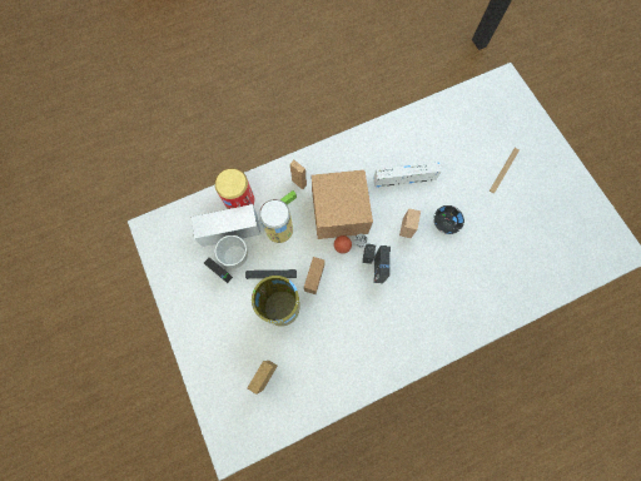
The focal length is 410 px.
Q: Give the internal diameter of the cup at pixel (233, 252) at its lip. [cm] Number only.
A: 6.5
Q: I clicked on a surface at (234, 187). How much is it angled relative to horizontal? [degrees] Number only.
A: 1
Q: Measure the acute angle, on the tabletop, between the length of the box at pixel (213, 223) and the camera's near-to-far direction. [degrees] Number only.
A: 77
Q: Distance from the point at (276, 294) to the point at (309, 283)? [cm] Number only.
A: 9.5
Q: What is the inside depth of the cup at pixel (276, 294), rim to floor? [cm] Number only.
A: 14.2
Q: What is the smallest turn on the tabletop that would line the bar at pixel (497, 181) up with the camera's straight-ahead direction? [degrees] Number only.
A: 33
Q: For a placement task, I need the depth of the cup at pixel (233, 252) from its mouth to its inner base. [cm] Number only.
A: 5.5
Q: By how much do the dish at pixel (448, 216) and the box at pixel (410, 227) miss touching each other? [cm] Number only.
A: 4.2
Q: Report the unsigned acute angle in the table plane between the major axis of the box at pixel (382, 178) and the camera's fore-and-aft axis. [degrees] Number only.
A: 82
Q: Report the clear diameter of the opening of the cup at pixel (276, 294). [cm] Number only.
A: 8.3
